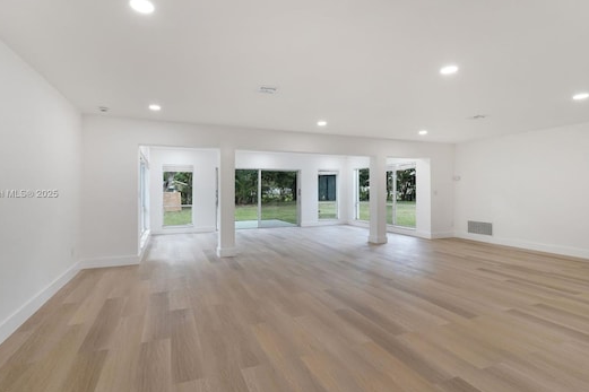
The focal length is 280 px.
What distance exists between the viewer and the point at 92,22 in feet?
6.48

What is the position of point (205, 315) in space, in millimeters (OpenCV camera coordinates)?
(-947, 1255, 2834)

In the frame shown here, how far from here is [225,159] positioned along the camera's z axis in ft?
18.0

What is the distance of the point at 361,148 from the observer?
7037 millimetres

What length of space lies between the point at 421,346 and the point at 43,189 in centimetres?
421

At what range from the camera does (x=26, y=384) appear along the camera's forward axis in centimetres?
172

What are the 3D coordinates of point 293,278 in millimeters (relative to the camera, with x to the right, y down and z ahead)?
(-39, 1248, 4189)

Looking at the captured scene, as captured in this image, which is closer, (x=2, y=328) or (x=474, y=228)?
(x=2, y=328)

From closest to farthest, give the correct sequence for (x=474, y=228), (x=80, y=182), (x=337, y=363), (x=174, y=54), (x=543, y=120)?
(x=337, y=363), (x=174, y=54), (x=80, y=182), (x=543, y=120), (x=474, y=228)

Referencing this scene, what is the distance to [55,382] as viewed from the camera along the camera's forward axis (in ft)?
5.74

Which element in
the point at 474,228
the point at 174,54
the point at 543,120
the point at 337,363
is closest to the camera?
the point at 337,363

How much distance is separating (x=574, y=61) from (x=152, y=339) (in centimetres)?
485

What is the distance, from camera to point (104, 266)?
178 inches

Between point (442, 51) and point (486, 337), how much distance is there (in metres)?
2.61

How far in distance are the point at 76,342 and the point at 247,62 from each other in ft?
9.80

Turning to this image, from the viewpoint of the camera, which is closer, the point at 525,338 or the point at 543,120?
the point at 525,338

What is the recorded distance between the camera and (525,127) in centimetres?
609

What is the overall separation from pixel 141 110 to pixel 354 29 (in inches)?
140

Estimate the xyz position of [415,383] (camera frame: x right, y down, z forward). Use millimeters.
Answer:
(798, 1258, 1925)

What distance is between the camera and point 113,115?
4527 millimetres

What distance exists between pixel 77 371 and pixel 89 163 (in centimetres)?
367

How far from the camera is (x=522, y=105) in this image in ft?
14.8

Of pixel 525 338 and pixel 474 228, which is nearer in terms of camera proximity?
pixel 525 338
